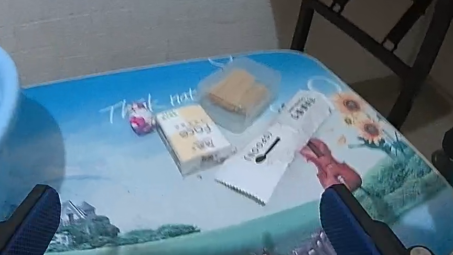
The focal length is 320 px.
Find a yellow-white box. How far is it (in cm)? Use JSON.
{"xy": [193, 139], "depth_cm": 27.3}
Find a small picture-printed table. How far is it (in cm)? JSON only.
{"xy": [138, 243], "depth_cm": 21.2}
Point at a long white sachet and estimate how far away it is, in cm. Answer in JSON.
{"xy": [274, 154], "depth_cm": 26.8}
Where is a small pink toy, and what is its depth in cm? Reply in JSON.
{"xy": [141, 123], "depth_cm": 29.8}
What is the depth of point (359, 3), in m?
0.962
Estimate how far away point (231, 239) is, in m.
0.218
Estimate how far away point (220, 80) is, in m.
0.346
